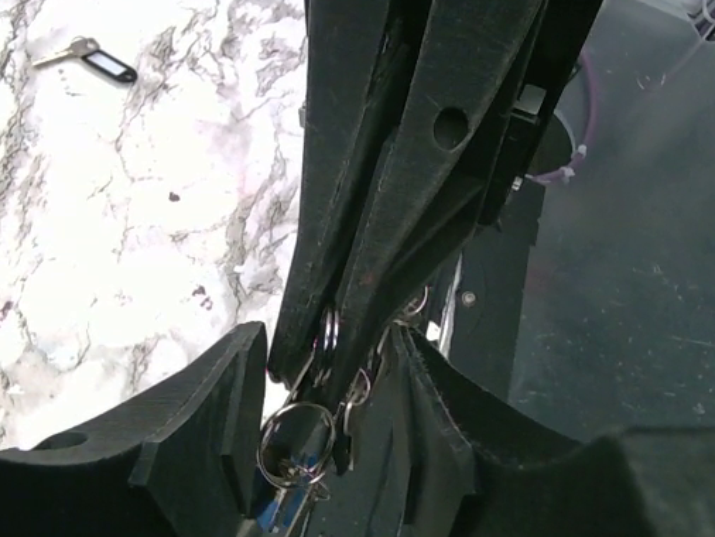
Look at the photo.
Query: how far away is pixel (x=102, y=235) from the camera in this shot
Answer in a sentence.
Result: I'd estimate 40.3 cm.
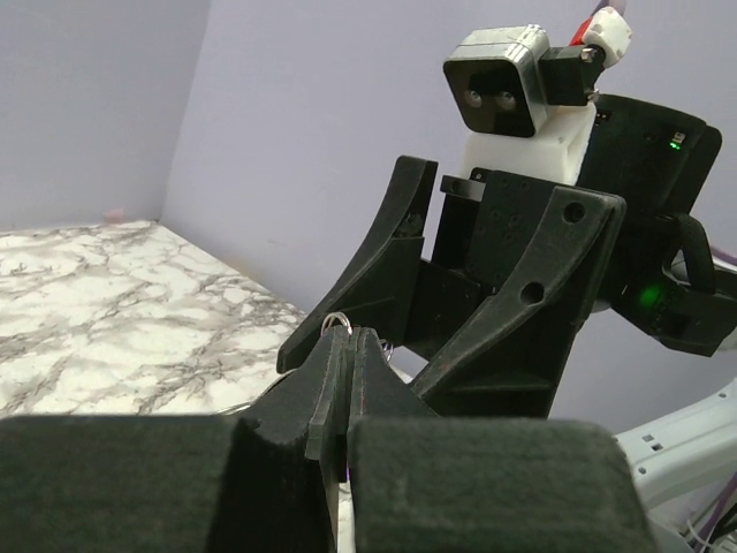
Query: how far away is pixel (x=243, y=195) from the camera in this shot
Answer in a sentence.
Result: I'd estimate 82.3 cm.
